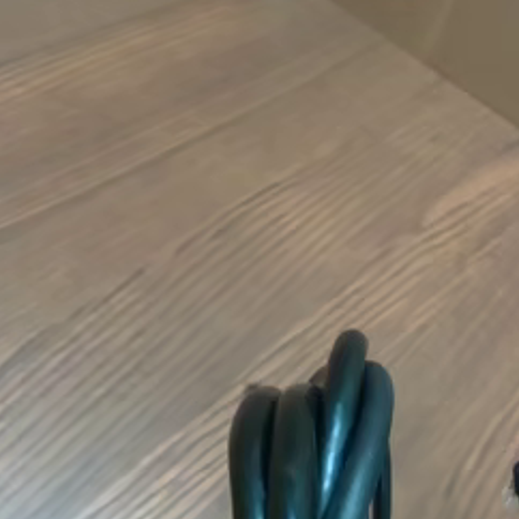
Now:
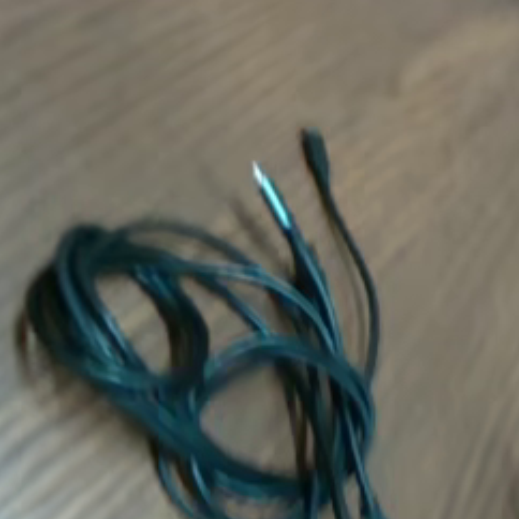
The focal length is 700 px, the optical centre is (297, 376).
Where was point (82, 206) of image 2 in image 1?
[220, 329]
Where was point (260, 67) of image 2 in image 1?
[321, 235]
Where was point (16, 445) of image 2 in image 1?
[192, 444]
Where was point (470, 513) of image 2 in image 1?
[471, 484]
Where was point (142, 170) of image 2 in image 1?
[251, 306]
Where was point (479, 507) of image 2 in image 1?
[479, 480]
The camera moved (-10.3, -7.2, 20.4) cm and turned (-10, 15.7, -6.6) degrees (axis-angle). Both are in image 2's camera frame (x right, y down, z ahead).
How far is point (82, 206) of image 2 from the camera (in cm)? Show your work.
In image 1: (220, 329)
Lens distortion: small
Corrected for the turn = (220, 329) rotated by (10, -15.7, 6.6) degrees = (23, 174)
Shift in x = 23 - 82 = -59 px
Pixels from centre = 23 - 297 = -274 px
Depth = (focal length * move right - pixels from centre * move ahead) / shift = (700 * (-10.3) - (-274) * 20.4) / (-59) = (-7210 - (-5589.6)) / (-59) = -1620.4 / (-59) = 27.5 cm
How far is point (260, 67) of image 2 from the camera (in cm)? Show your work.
In image 1: (321, 235)
Lens distortion: small
Corrected for the turn = (321, 235) rotated by (10, -15.7, 6.6) degrees = (147, 88)
Shift in x = 147 - 260 = -113 px
Pixels from centre = 147 - 297 = -150 px
Depth = (focal length * move right - pixels from centre * move ahead) / shift = (700 * (-10.3) - (-150) * 20.4) / (-113) = (-7210 - (-3060)) / (-113) = -4150 / (-113) = 36.7 cm
